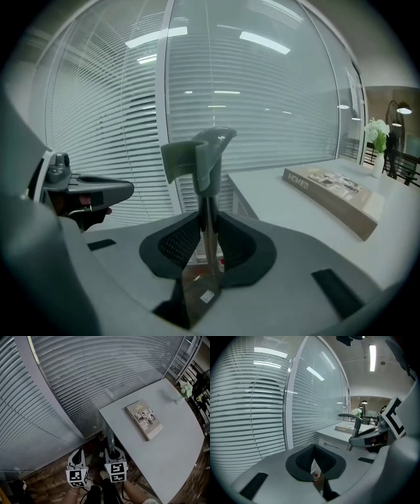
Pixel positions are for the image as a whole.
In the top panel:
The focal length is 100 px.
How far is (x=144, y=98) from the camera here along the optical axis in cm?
26.5

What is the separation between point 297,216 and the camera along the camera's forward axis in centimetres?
14.5

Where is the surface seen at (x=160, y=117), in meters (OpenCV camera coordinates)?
(-0.161, -0.153, 0.273)

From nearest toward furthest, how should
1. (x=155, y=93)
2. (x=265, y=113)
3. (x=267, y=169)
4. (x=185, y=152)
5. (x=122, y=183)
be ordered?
1. (x=185, y=152)
2. (x=122, y=183)
3. (x=155, y=93)
4. (x=265, y=113)
5. (x=267, y=169)

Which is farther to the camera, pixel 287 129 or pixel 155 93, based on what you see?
pixel 287 129

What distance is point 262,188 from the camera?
0.257 metres

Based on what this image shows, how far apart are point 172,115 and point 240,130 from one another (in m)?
0.234

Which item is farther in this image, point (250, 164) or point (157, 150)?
point (250, 164)

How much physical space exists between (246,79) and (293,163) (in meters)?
0.422

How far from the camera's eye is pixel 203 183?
73 mm

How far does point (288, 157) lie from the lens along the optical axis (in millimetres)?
386

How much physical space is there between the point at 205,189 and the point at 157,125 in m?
0.300

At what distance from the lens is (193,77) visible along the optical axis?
0.867 feet

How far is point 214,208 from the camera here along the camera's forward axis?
0.085 m

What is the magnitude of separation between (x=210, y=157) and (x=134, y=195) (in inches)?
18.20

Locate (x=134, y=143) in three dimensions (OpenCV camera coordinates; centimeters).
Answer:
(-28.1, -8.2, 30.5)

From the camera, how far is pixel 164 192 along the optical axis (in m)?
0.374
